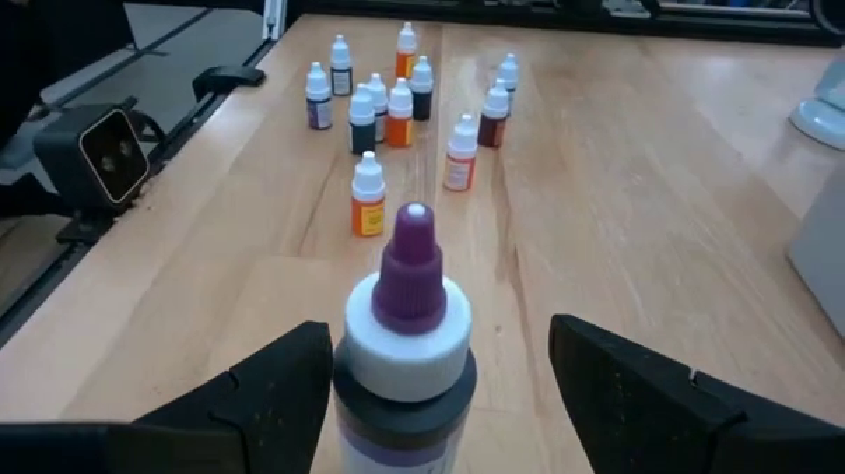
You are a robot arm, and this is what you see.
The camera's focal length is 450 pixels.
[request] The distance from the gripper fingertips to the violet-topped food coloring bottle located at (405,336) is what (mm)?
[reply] 20 mm
